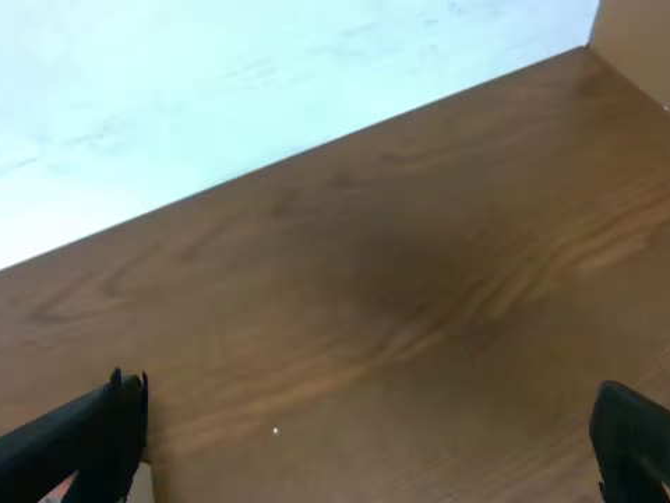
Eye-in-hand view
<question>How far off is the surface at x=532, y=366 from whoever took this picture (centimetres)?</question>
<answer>44.7</answer>
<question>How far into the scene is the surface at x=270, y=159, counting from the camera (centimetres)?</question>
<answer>68.0</answer>
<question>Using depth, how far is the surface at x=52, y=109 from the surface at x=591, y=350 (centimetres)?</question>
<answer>64.3</answer>
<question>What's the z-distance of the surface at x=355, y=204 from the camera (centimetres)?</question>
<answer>60.7</answer>
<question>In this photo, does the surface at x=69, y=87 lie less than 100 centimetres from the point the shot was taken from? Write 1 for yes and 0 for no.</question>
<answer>1</answer>
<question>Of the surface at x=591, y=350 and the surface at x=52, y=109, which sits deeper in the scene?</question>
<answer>surface at x=52, y=109</answer>
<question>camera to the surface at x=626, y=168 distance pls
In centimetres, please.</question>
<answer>55.8</answer>
